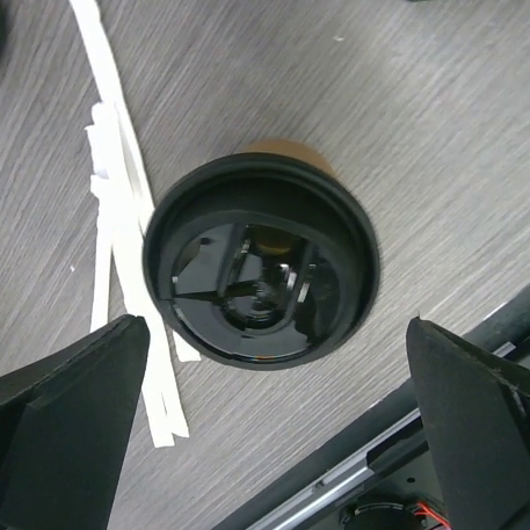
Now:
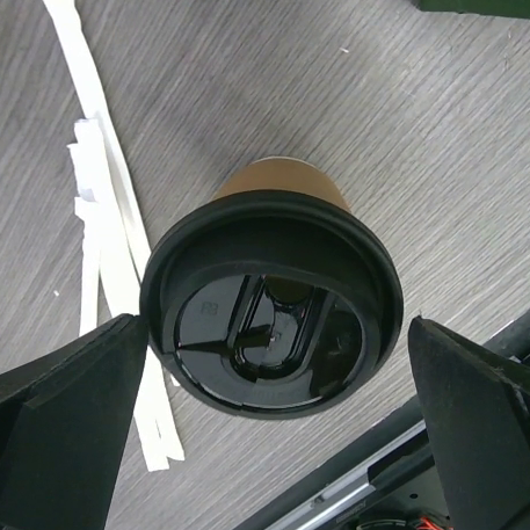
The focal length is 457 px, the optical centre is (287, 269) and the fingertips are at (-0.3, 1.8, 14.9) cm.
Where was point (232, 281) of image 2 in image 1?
[224, 229]
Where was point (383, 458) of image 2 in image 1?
[381, 443]
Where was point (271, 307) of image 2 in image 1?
[258, 262]
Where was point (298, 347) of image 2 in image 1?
[283, 297]
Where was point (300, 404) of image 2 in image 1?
[288, 354]
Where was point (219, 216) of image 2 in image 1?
[214, 173]
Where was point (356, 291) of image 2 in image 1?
[334, 241]
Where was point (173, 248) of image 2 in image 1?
[173, 203]
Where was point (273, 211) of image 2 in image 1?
[260, 169]
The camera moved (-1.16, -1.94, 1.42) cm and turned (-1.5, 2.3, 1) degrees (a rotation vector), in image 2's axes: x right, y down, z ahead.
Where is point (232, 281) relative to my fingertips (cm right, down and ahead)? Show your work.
Same point in image 1: (224, 229)
Lens distortion: small
With the camera's turn undone = (224, 229) rotated by (1.5, -2.3, -1) degrees = (204, 218)
Shift in y = 218 − 281 = -63 px
Pixels from centre = 218 − 269 = -51 px
Depth = (focal length × move down − pixels from centre × move ahead) / shift = (457 × (-1.94) − (-51) × 1.42) / (-63) = (-886.58 − (-72.42)) / (-63) = -814.16 / (-63) = 12.9 cm
Right of the camera = (x − centre x) × depth / focal length = (232 − 287) × 12.9 / 457 = -1.6 cm
Down from the camera = (y − centre y) × depth / focal length = (281 − 269) × 12.9 / 457 = 0.3 cm
Offset = (right, down, depth) − fingertips = (-1.6, 0.3, 12.9) − (-0.3, 1.8, 14.9) = (-1.3, -1.5, -2.0) cm
Between the fingers? no
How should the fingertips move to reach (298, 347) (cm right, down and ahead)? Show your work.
Same point in image 1: (283, 297)
Lens distortion: small
With the camera's turn undone = (283, 297) rotated by (1.5, -2.3, -1) degrees = (265, 285)
Shift in y = 285 − 347 = -62 px
Pixels from centre = 285 − 269 = 16 px
Depth = (focal length × move down − pixels from centre × move ahead) / shift = (457 × (-1.94) − 16 × 1.42) / (-62) = (-886.58 − 22.72) / (-62) = -909.3 / (-62) = 14.7 cm
Right of the camera = (x − centre x) × depth / focal length = (298 − 287) × 14.7 / 457 = 0.4 cm
Down from the camera = (y − centre y) × depth / focal length = (347 − 269) × 14.7 / 457 = 2.5 cm
Offset = (right, down, depth) − fingertips = (0.4, 2.5, 14.7) − (-0.3, 1.8, 14.9) = (0.7, 0.7, -0.2) cm
Between the fingers? yes
